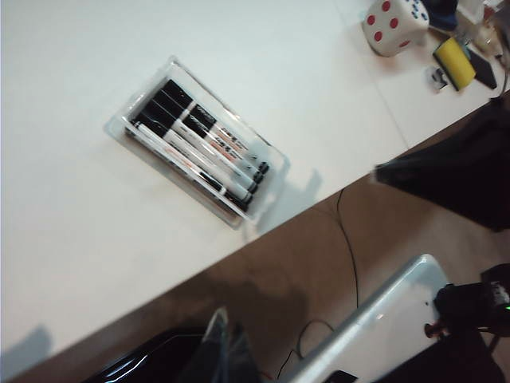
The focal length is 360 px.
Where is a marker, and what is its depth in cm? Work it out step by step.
Pixel: (211, 125)
Edges: (165, 84), (265, 171)
Size in the image = sqrt((265 - 165)^2 + (171 - 84)^2) = 133 px
True size ≈ 14.0 cm
Distance from the camera = focal length * true size / size in the image = 360 * 14.0 / 133 = 37.9 cm
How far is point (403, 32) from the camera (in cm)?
61.3
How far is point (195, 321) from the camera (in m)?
1.085
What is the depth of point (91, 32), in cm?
36.1
